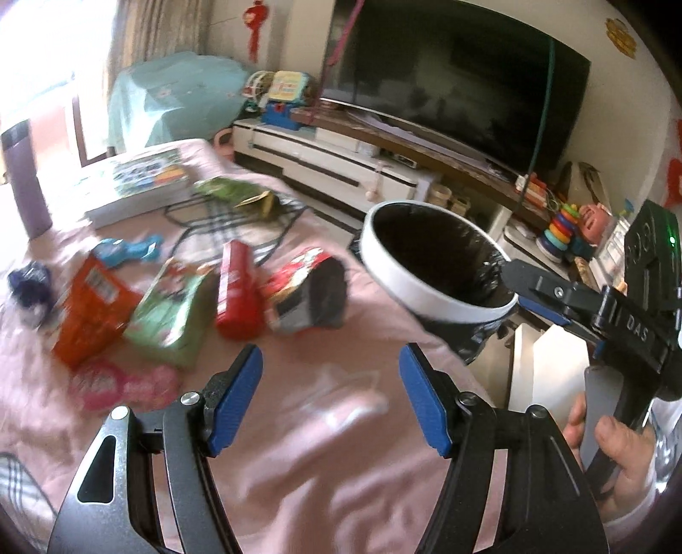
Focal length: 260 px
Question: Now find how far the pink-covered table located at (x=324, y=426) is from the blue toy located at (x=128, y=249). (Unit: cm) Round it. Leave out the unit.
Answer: 25

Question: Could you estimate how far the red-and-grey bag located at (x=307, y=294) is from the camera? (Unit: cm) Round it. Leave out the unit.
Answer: 16

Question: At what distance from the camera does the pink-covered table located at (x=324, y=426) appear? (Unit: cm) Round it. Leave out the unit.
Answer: 15

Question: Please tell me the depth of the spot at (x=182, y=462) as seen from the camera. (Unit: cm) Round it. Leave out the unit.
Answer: 5

